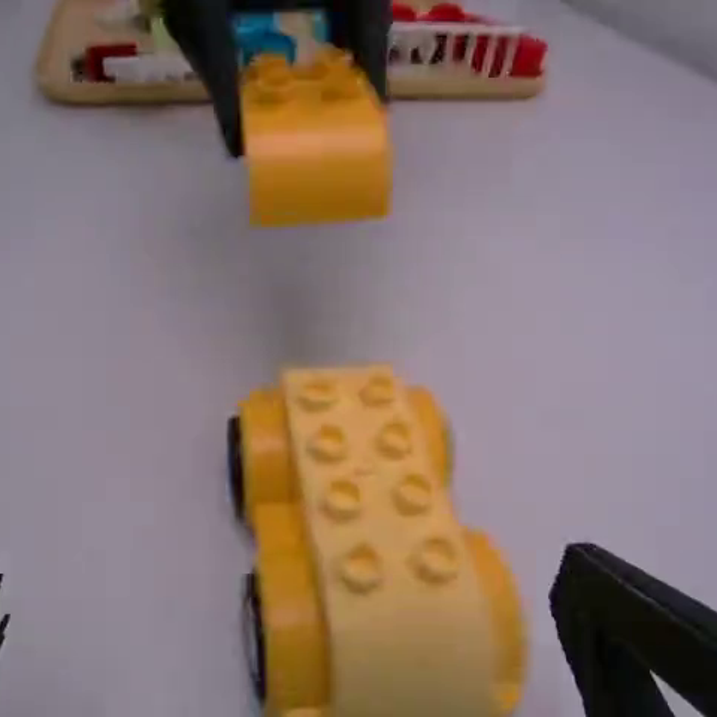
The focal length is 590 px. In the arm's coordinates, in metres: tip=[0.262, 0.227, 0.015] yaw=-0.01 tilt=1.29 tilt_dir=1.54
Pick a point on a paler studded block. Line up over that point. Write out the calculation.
Paler studded block: at (411, 647)
Where the gripper would land: (273, 657)
Gap right in the picture ≈ 0.026 m
Gap up in the picture ≈ 0.000 m
Picture right, in the arm's axes = (cos(yaw), sin(yaw)) = (cos(-0.01), sin(-0.01)) = (1.000, -0.010)
Picture up, in the arm's axes = (-sin(yaw), cos(yaw)) = (0.010, 1.000)
Move = gap right · picture right + gap up · picture up = 0.026 · (1.000, -0.010) + 0.000 · (0.010, 1.000) = (0.026, 0.000) m
Target = tip + move = (0.262, 0.227) + (0.026, 0.000) = (0.288, 0.227) m
Distance to move = √(0.026² + 0.000²) = 0.026 m
Lined up already (within 0.02 m)? 0.026 ≥ 0.02, so no
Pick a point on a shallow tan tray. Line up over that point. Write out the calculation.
Shallow tan tray: at (132, 93)
Where the gripper would land: (273, 657)
Gap right in the picture ≈ -0.093 m
Gap up in the picture ≈ 0.355 m
Picture right, in the arm's axes = (cos(yaw), sin(yaw)) = (cos(-0.01), sin(-0.01)) = (1.000, -0.010)
Picture up, in the arm's axes = (-sin(yaw), cos(yaw)) = (0.010, 1.000)
Move = gap right · picture right + gap up · picture up = -0.093 · (1.000, -0.010) + 0.355 · (0.010, 1.000) = (-0.089, 0.356) m
Target = tip + move = (0.262, 0.227) + (-0.089, 0.356) = (0.173, 0.583) m
Distance to move = √((-0.089)² + 0.356²) = 0.367 m
Lined up already (within 0.02 m)? 0.367 ≥ 0.02, so no
